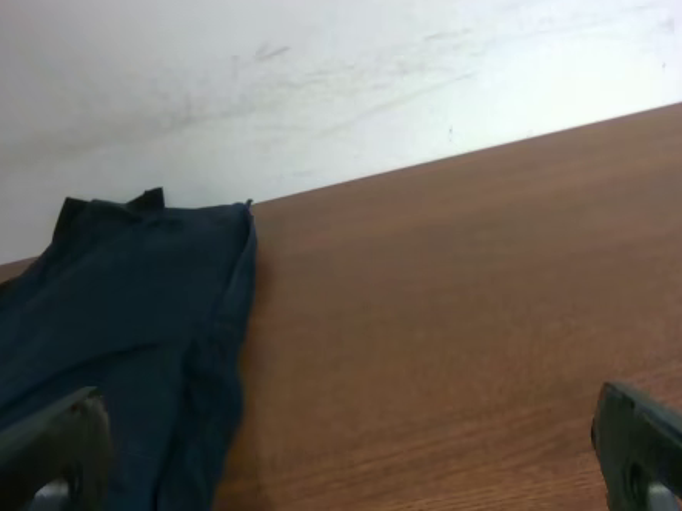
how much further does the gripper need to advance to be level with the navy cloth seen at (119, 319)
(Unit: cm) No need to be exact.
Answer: About 23 centimeters.
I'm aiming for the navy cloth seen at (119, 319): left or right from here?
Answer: Left.
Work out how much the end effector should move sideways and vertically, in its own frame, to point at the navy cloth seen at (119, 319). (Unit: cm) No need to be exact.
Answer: Left by 17 centimeters, down by 14 centimeters.
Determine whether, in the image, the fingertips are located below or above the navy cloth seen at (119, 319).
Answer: Below.
